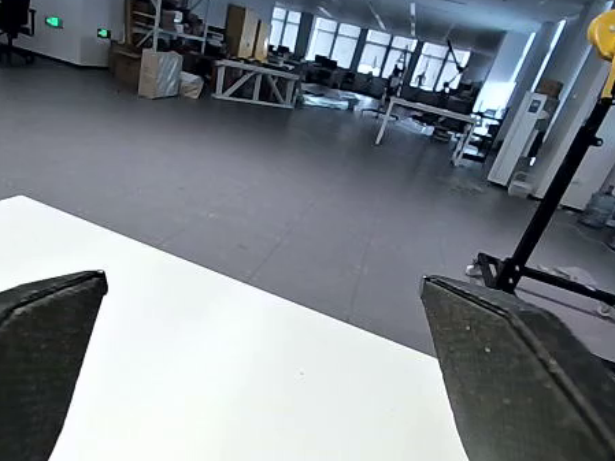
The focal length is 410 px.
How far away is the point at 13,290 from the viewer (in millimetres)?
70

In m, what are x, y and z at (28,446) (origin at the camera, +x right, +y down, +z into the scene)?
(-0.045, 0.035, 0.063)

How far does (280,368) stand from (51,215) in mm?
353

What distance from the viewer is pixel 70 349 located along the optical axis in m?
0.077

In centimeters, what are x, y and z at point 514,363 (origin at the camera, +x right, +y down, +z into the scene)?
(3.2, 2.1, 6.7)

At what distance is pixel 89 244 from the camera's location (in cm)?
45.5

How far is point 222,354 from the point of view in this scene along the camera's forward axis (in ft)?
1.145

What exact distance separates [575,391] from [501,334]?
1.4 centimetres

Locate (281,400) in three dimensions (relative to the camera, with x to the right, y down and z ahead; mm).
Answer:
(-21, 135, 322)

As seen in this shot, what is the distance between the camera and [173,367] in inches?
12.65

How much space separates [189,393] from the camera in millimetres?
302

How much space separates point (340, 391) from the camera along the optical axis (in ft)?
1.146

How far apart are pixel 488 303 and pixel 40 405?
8.0 centimetres

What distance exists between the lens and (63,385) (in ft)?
0.245

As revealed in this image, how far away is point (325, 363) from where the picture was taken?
37.6 cm
